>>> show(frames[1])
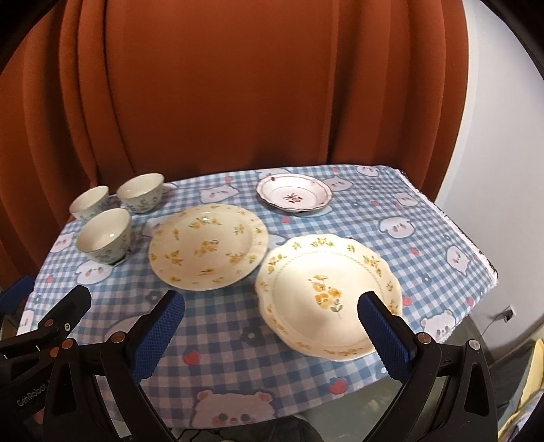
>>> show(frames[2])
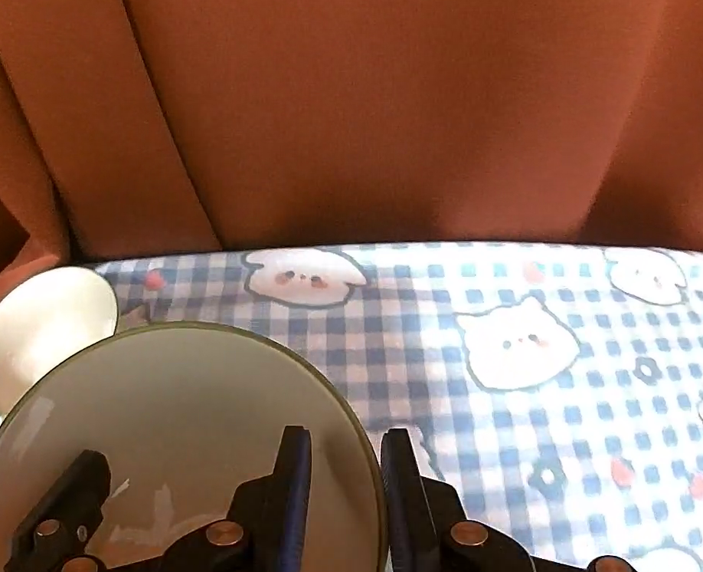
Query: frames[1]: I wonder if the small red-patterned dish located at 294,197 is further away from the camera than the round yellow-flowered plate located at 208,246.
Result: yes
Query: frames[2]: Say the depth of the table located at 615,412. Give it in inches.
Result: 12.4
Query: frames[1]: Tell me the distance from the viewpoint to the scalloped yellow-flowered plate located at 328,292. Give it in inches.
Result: 11.7
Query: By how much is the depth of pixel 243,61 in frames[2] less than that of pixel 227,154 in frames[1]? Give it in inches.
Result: 11.7
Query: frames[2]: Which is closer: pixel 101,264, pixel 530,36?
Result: pixel 530,36
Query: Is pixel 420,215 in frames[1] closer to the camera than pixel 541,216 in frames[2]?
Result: no
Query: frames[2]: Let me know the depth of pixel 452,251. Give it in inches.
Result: 16.3
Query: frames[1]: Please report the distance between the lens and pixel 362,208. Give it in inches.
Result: 19.5
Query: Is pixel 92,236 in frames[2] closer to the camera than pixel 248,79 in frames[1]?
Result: yes
